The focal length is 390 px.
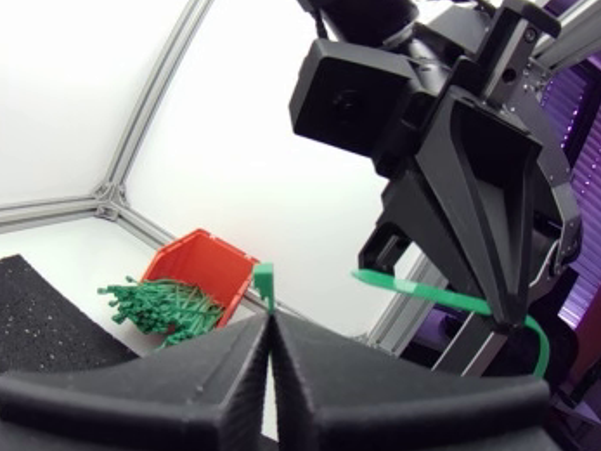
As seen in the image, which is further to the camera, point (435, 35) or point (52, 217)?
point (52, 217)

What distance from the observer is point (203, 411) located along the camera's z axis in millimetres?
39

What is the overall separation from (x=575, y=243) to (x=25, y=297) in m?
0.689

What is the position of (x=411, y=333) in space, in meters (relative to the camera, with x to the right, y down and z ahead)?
(0.236, 0.228, 0.785)

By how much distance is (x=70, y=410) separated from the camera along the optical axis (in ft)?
0.116

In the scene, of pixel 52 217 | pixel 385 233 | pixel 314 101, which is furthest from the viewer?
pixel 52 217

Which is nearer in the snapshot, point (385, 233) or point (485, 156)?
point (485, 156)

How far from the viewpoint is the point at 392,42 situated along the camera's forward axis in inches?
8.26

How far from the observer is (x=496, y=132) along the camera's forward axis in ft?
0.453

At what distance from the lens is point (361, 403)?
4.3 centimetres

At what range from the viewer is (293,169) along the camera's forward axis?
82.1 centimetres

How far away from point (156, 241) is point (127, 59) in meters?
0.413

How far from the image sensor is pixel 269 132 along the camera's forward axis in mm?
818

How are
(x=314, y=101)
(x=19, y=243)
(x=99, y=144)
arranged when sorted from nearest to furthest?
(x=314, y=101)
(x=19, y=243)
(x=99, y=144)

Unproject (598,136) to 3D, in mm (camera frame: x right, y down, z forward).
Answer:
(2093, -594, 2109)

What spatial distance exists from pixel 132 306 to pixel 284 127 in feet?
1.635

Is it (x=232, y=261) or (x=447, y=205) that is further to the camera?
(x=232, y=261)

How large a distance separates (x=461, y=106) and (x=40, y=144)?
2.378 feet

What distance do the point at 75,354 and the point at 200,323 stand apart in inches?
7.01

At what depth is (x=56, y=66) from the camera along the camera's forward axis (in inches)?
21.20

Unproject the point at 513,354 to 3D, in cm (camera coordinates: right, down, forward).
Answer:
(71.7, 43.0, 112.6)

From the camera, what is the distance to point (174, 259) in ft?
2.125

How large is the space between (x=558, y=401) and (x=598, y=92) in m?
1.977
